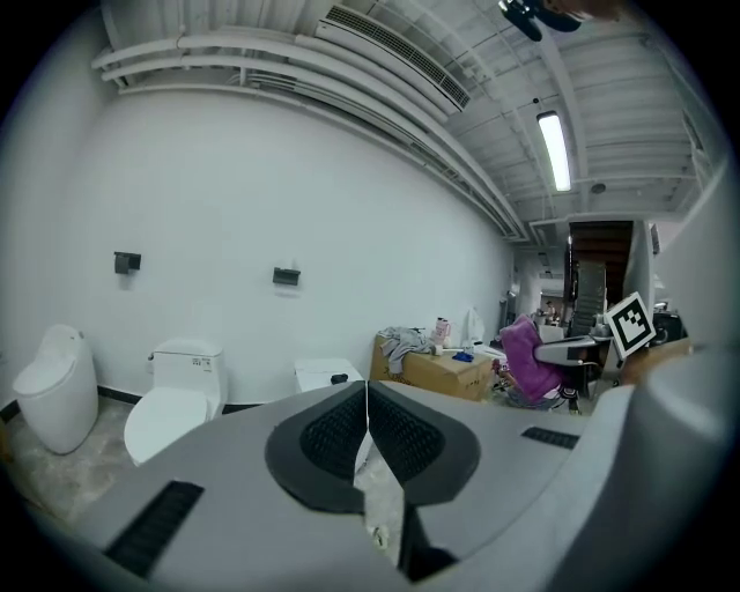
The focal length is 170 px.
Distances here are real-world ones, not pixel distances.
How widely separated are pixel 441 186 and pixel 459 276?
1.145m

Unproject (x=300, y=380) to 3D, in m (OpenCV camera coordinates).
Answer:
(-0.367, 0.456, 0.891)

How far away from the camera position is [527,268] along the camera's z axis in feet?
11.757

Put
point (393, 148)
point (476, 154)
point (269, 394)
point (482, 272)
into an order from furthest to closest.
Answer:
point (482, 272) → point (476, 154) → point (393, 148) → point (269, 394)

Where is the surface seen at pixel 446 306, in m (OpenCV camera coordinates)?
(0.978, 0.092, 1.998)

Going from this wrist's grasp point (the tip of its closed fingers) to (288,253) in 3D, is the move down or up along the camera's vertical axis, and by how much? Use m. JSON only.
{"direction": "up", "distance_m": 0.362}

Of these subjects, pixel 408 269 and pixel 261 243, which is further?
pixel 408 269

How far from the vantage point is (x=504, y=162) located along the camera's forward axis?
146.6 centimetres

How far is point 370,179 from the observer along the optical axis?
133.2 cm

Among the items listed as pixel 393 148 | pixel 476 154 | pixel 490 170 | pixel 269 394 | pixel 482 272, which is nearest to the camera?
pixel 269 394

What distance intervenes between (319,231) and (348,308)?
0.615m

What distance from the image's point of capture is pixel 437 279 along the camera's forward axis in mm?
1860

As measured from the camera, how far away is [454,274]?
2025 mm

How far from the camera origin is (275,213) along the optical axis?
3.350 feet

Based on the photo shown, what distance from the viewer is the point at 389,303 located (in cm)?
155.4

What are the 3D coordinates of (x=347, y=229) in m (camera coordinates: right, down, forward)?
(-0.142, -0.540, 1.288)

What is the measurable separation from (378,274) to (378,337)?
1.766ft

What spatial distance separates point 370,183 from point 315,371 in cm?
152.9

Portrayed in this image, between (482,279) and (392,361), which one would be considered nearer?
(392,361)

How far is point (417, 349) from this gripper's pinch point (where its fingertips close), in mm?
1147

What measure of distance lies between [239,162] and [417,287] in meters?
1.808

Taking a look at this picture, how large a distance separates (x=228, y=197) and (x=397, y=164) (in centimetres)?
148.3

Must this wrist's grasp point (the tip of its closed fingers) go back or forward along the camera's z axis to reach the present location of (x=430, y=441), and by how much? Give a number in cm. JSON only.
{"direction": "back", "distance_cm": 5.3}

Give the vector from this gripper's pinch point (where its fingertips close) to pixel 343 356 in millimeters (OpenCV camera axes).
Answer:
(-188, 417, 1276)

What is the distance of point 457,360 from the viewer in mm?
1078

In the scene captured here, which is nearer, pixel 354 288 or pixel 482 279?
pixel 354 288

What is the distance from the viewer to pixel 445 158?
136.3cm
